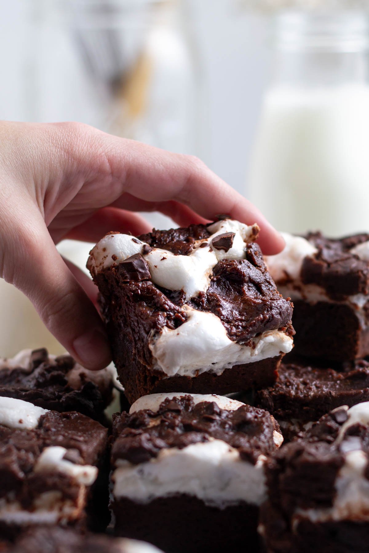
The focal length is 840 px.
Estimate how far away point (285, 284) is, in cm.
31.5
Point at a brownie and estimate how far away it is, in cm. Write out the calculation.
Location: (190, 310)
Edges: (87, 265), (290, 350)
Size in the image = √((290 − 87)² + (350 − 265)²) = 220 px
Physical size ≈ 6.9 cm
Distance from the camera = focal length × physical size / size in the image = 840 × 6.9 / 220 = 26.3 cm
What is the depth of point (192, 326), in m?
0.248
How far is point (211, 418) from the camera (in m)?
0.241
